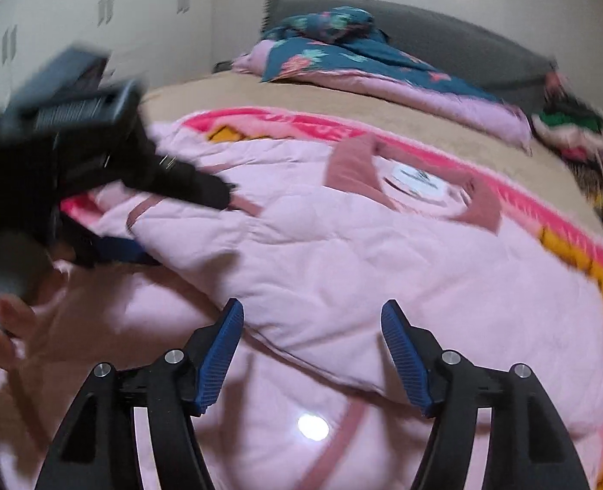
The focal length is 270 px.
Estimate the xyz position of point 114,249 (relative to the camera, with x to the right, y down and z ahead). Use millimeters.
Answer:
(-137, 4, 159)

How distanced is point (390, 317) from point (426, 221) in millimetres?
137

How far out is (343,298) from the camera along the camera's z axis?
15.2 centimetres

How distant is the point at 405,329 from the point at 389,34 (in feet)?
6.267

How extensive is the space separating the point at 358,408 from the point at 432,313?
0.076m

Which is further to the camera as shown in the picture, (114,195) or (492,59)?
(492,59)

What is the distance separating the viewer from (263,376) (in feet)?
0.442

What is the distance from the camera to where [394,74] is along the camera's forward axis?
2.905ft

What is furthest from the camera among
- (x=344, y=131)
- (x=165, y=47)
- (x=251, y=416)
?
(x=165, y=47)

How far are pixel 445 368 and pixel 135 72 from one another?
8.138 feet

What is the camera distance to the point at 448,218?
0.261m

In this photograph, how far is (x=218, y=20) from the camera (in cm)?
181.7

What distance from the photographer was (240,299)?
147mm

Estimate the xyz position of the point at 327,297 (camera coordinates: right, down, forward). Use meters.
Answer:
(0.015, 0.030, 0.152)

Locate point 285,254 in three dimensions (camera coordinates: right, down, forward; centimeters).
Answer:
(-1.1, 0.6, 17.2)

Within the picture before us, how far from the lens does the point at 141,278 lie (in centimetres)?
17.3

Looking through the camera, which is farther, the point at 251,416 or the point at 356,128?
the point at 356,128

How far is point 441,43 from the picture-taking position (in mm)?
1150

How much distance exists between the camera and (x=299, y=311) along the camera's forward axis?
143mm

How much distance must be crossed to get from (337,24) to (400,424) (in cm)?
141.7

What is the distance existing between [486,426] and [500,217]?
9.98 inches

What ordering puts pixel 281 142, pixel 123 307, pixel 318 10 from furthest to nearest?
1. pixel 318 10
2. pixel 281 142
3. pixel 123 307

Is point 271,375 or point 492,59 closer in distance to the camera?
point 271,375
